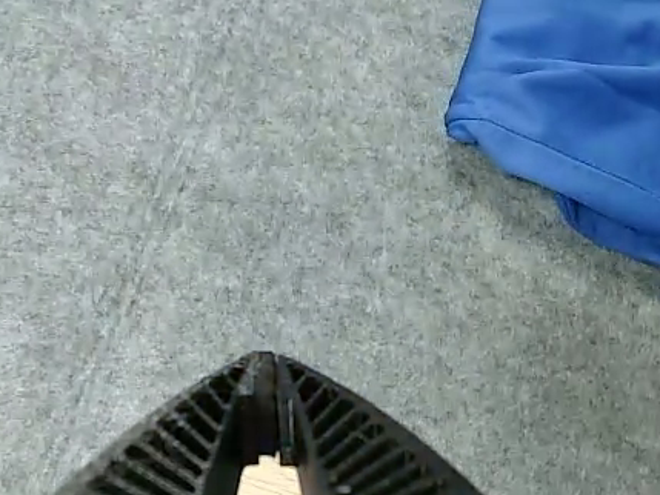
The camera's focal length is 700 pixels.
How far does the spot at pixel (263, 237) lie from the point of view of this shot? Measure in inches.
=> 12.0in
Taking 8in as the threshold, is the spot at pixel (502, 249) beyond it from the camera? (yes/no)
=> yes
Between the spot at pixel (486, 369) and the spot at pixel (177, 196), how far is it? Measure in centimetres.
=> 15.3cm
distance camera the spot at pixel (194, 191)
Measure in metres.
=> 0.312m
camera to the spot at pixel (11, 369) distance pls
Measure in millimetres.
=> 292mm
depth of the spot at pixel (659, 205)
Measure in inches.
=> 11.5in
